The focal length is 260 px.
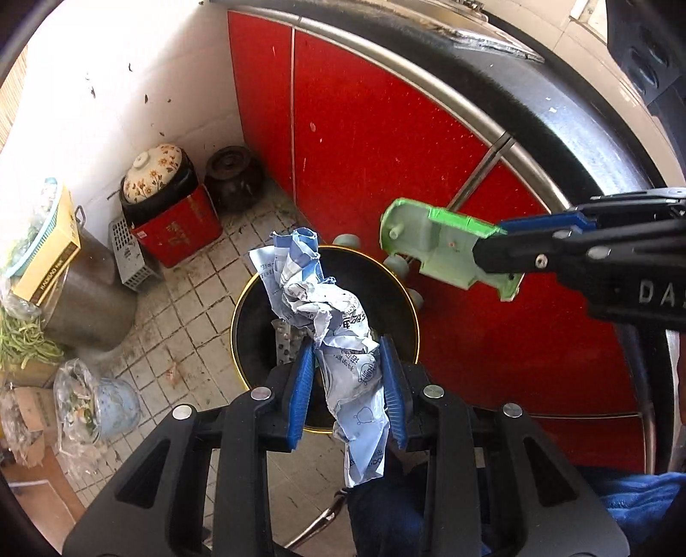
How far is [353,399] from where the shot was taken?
0.110 meters

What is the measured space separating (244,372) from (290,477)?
0.602 metres

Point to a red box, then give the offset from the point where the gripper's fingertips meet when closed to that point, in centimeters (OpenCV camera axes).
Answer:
(172,214), offset (-49.9, -21.9, 50.1)

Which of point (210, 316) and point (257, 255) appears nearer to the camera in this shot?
point (257, 255)

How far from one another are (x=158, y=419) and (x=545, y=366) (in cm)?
102.9

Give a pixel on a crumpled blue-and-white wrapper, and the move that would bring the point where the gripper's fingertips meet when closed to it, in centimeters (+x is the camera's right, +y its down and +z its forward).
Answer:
(330, 326), offset (-0.6, -1.4, -1.7)

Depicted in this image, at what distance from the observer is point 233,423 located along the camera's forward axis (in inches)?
2.44

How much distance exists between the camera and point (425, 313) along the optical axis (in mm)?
523

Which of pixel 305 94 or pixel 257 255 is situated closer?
pixel 257 255

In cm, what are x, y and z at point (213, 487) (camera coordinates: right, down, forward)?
(-41.5, 66.3, 55.9)

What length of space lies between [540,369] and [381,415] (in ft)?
1.138

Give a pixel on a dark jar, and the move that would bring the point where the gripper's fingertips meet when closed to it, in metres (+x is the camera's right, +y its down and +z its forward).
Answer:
(234, 176), offset (-0.355, -0.365, 0.624)

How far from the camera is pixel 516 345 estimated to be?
0.330 m

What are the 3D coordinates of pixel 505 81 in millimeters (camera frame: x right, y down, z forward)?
(130, -159, 138)

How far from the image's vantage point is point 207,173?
738 millimetres

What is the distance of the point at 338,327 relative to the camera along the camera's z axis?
0.372 feet

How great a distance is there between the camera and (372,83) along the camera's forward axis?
0.273 metres

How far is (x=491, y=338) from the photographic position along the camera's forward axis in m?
0.377

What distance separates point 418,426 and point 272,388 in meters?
0.049

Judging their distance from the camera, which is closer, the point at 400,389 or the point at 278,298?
the point at 400,389
